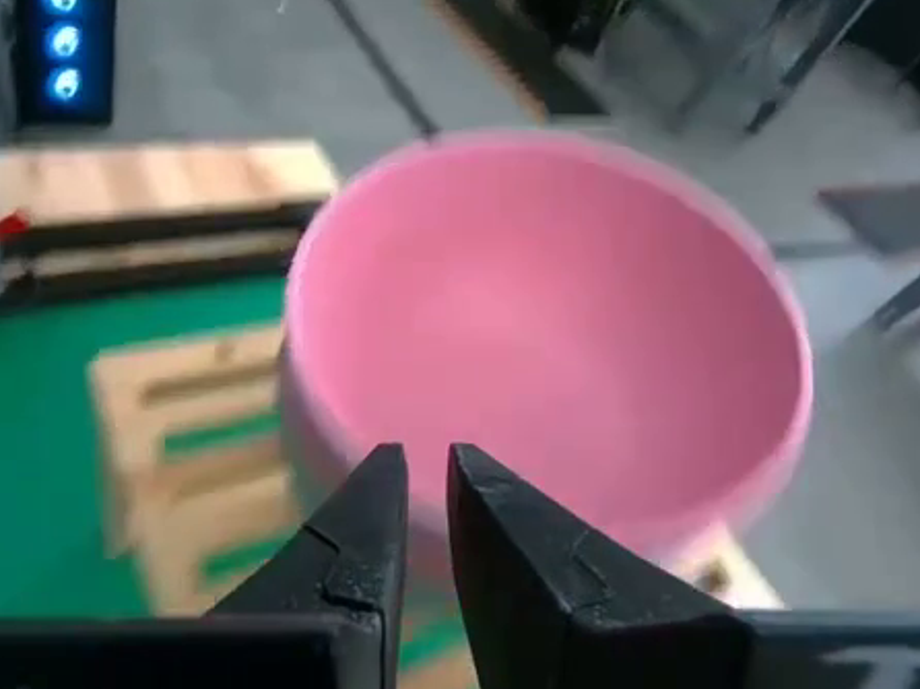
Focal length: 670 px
(1) Tell me which way, left or right, the TCP should go for the pink bowl at [547, 337].
Solution: For the pink bowl at [547, 337], it's right.
(2) depth of the pink bowl at [547, 337]
Solution: Roughly 21.7 cm.
